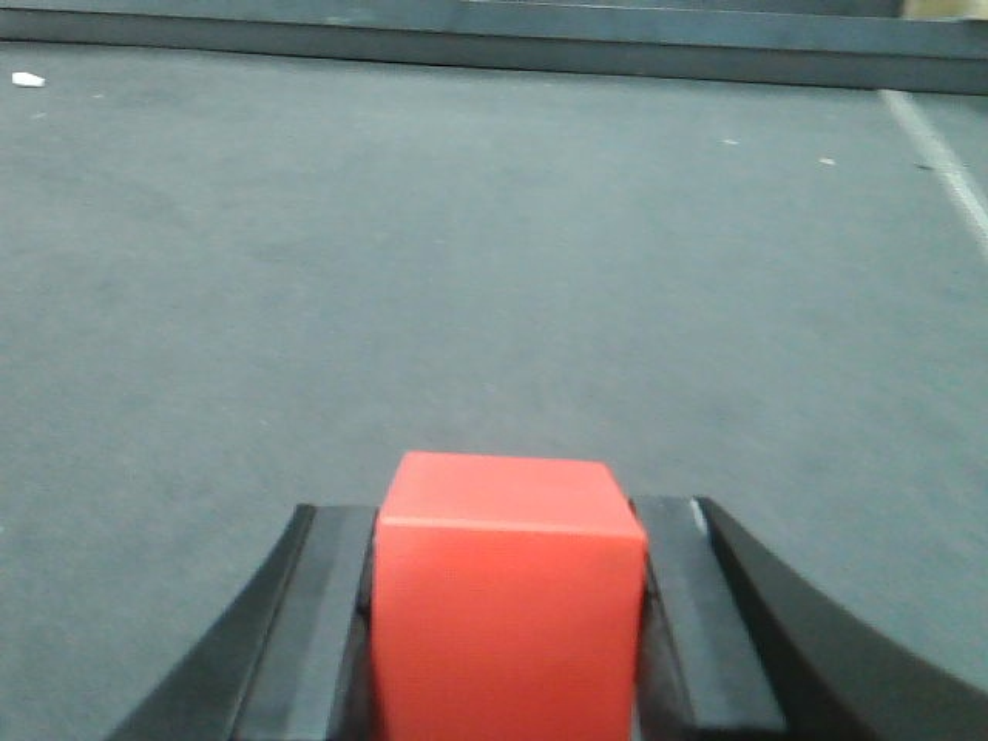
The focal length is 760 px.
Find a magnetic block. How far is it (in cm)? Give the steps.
Pixel: (510, 559)
Edge pixels: (372, 594), (639, 608)
Size in pixels = sqrt((639 - 372)^2 + (608 - 594)^2) = 267 px
Physical size: about 3.6 cm
Depth = focal length * physical size / size in pixels = 760 * 3.6 / 267 = 10.2 cm
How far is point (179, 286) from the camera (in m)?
0.58
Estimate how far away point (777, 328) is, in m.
0.55
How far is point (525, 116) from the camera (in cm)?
84.1
